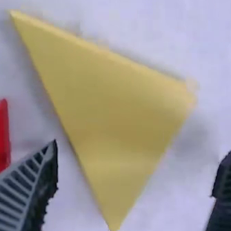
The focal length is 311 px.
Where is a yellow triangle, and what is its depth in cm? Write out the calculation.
Position in the image: (110, 111)
Opposite edges: (60, 123), (166, 74)
Span in pixels = √((166 - 60)² + (123 - 74)²) = 117 px
Actual span ≈ 4.1 cm
Depth = focal length · actual span / span in pixels = 311 · 4.1 / 117 = 10.9 cm
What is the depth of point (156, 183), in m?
0.13
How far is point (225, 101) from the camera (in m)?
0.11
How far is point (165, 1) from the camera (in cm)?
10.1
